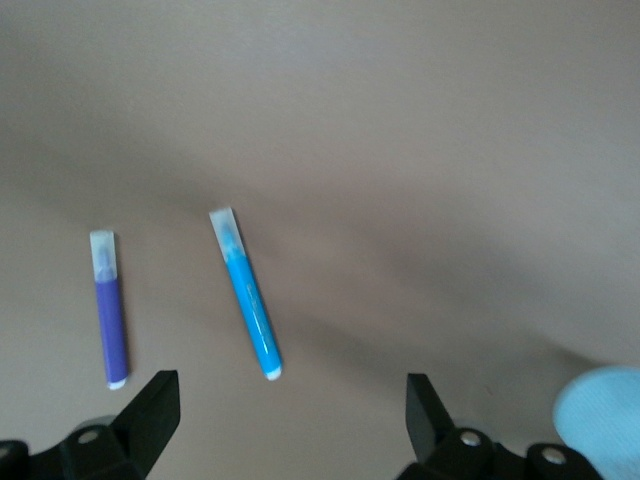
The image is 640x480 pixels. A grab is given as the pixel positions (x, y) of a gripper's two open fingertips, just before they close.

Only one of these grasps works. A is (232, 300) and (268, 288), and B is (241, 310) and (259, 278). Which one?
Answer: A

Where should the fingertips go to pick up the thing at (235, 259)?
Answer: [[216, 314], [290, 289]]

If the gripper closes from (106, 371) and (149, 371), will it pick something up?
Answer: No

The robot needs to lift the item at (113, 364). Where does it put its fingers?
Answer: [[92, 310], [135, 315]]

